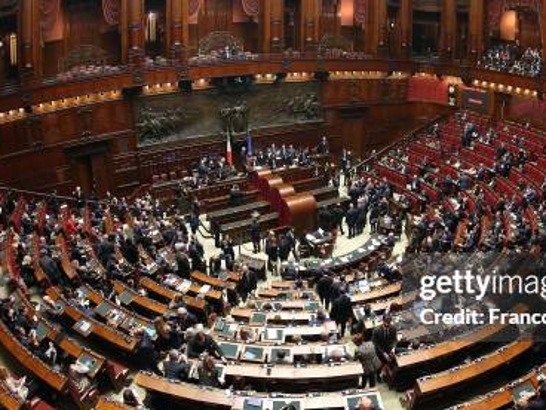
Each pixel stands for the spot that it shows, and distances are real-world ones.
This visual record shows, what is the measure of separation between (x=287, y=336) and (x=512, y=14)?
63.3 feet

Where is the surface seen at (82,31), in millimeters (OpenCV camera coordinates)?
(-6423, -5866, 19499)

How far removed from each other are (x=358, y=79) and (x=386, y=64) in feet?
4.83

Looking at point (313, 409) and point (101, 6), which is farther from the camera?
point (101, 6)

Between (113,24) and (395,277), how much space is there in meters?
13.6

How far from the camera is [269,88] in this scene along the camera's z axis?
20.8 meters

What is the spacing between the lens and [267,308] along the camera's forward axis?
9791 millimetres

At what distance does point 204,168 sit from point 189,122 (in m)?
2.21

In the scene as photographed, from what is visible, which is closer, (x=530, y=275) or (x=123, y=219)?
(x=530, y=275)

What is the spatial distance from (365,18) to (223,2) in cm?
584

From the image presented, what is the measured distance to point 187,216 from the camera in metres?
16.8

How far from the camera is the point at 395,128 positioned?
2334cm

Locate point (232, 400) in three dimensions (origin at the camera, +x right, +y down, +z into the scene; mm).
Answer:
(-461, 2250, 6557)

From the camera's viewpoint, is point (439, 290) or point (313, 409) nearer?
point (313, 409)

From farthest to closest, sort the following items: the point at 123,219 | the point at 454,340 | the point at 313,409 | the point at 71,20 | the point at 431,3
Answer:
the point at 431,3
the point at 71,20
the point at 123,219
the point at 454,340
the point at 313,409

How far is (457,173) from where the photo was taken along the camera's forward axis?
55.6 ft

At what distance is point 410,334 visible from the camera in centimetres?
836

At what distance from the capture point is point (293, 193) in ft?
54.5

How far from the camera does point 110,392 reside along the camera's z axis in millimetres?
7920

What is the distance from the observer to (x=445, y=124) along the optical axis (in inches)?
862

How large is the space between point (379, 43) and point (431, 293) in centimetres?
1564

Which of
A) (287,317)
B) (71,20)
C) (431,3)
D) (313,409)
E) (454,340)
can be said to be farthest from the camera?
(431,3)

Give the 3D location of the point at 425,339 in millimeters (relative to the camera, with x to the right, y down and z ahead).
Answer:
(2285, 2015, 8267)
